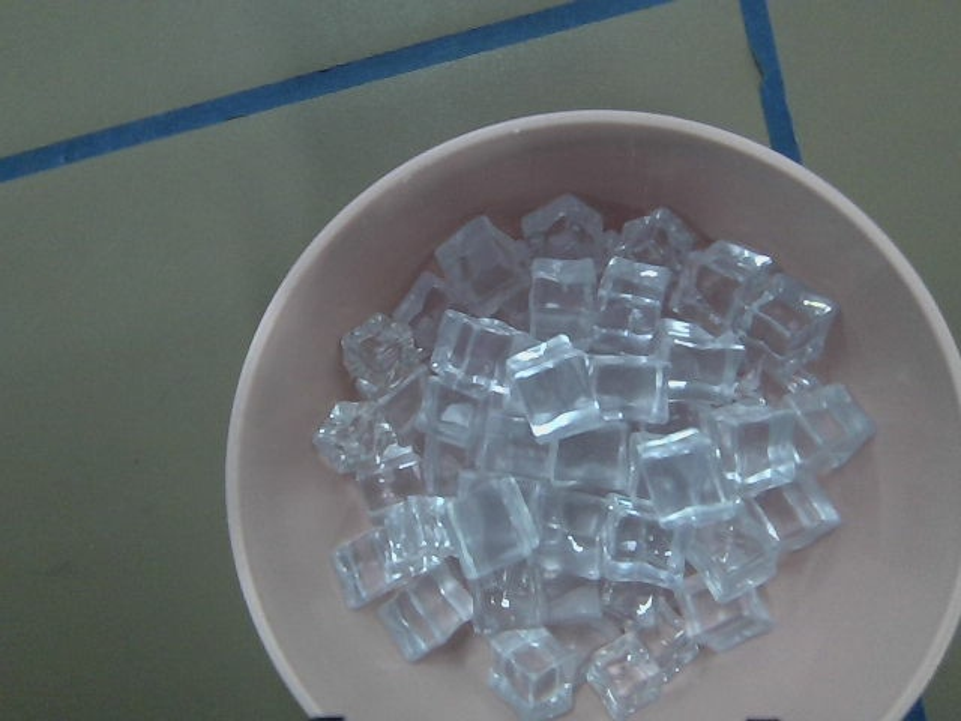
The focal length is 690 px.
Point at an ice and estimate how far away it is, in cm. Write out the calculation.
Location: (431, 607)
Opposite edges: (393, 636), (463, 587)
Size in pixels = √((463 - 393)² + (636 - 587)²) = 85 px
Actual size ≈ 2.8 cm
Depth = focal length · actual size / size in pixels = 690 · 2.8 / 85 = 22.7 cm
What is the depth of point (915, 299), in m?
0.180
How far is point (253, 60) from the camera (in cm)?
28.6
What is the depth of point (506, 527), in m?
0.226
